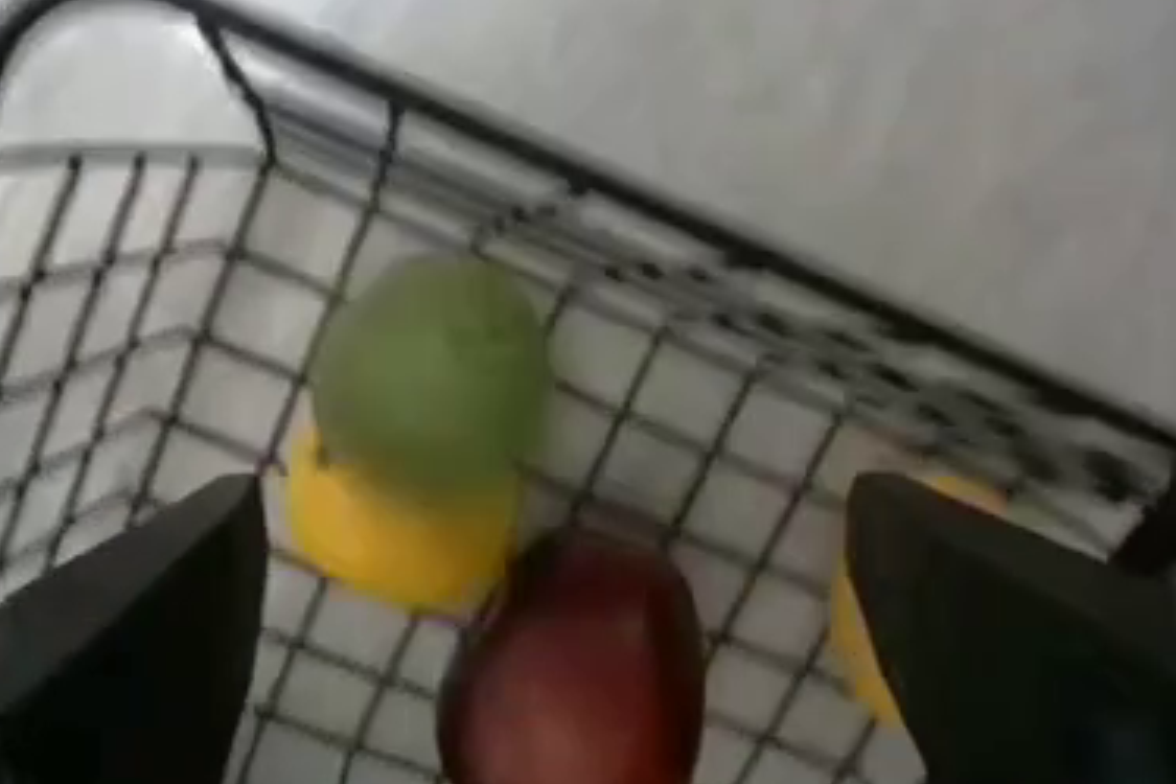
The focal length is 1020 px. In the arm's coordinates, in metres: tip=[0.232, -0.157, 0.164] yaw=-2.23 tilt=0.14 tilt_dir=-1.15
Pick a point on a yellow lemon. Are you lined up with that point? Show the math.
Yellow lemon: pixel (409, 553)
Going straight down, the gripper lands at: (465, 279)
Offset right in the image ~ -0.017 m
Offset up in the image ~ -0.047 m
Image right, in the arm's axes = (cos(yaw), sin(yaw)) = (cos(-2.23), sin(-2.23)) = (-0.612, -0.790)
Image up, in the arm's axes = (-sin(yaw), cos(yaw)) = (0.790, -0.612)
Move = offset right * image right + offset up * image up = -0.017 * (-0.612, -0.790) + (-0.047) * (0.790, -0.612) = (-0.027, 0.042) m
Target = tip + move = (0.232, -0.157) + (-0.027, 0.042) = (0.205, -0.115) m
Length of the move = sqrt((-0.027)**2 + 0.042**2) = 0.050 m
Lined up (within 0.02 m)? 0.050 >= 0.02, so no
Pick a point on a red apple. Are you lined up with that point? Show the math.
Red apple: pixel (575, 672)
Going straight down, the gripper lands at: (465, 279)
Offset right in the image ~ 0.020 m
Offset up in the image ~ -0.078 m
Image right, in the arm's axes = (cos(yaw), sin(yaw)) = (cos(-2.23), sin(-2.23)) = (-0.612, -0.790)
Image up, in the arm's axes = (-sin(yaw), cos(yaw)) = (0.790, -0.612)
Move = offset right * image right + offset up * image up = 0.020 * (-0.612, -0.790) + (-0.078) * (0.790, -0.612) = (-0.074, 0.032) m
Target = tip + move = (0.232, -0.157) + (-0.074, 0.032) = (0.158, -0.125) m
Length of the move = sqrt((-0.074)**2 + 0.032**2) = 0.081 m
Lined up (within 0.02 m)? 0.081 >= 0.02, so no
